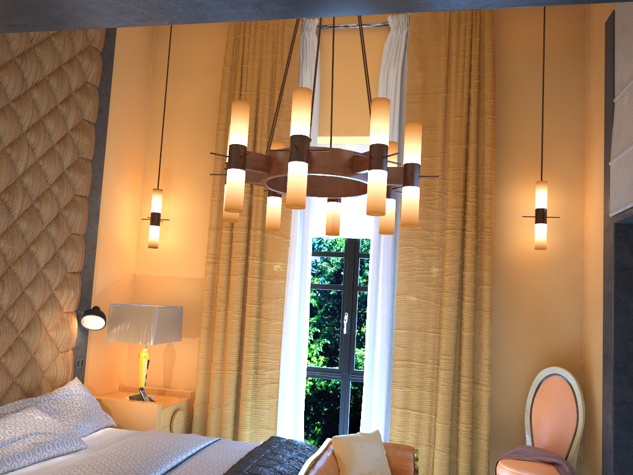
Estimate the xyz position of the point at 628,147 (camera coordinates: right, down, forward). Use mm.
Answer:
(1883, -611, 3302)

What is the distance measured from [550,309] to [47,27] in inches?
163

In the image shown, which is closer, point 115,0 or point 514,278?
point 115,0

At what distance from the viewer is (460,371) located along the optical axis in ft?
14.1

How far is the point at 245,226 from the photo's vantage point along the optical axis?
15.5 ft

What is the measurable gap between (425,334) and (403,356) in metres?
0.25

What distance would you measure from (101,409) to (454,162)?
10.9 ft

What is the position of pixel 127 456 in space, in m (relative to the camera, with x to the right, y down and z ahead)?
(-1.06, 1.17, 3.09)

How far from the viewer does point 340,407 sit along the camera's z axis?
4.88 meters

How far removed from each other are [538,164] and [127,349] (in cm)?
396

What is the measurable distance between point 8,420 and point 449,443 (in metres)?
3.05

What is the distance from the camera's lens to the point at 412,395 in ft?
14.4

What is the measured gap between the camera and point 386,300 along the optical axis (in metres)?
4.47

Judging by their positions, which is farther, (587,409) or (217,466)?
(587,409)

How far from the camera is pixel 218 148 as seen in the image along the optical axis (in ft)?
16.0

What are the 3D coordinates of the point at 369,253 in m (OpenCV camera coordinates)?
(0.48, 0.04, 4.96)

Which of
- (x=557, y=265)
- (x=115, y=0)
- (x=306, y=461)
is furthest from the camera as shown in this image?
(x=557, y=265)

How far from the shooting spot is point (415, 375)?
4.40 meters

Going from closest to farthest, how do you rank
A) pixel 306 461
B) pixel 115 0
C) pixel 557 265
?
1. pixel 115 0
2. pixel 306 461
3. pixel 557 265

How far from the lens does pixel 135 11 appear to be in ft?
3.60

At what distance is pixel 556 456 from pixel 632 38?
110 inches

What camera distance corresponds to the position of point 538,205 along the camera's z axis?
425 centimetres
